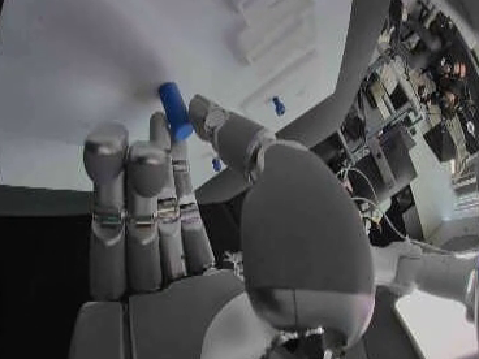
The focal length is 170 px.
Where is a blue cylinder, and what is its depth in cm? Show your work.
Position in the image: (171, 99)
Edges: (167, 82), (184, 140)
Size in pixels = sqrt((184 - 167)**2 + (140 - 82)**2) = 60 px
True size ~ 4.6 cm
Depth = focal length * true size / size in pixels = 170 * 4.6 / 60 = 13.0 cm
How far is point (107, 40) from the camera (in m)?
0.089
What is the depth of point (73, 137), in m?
0.134
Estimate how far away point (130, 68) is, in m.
0.114
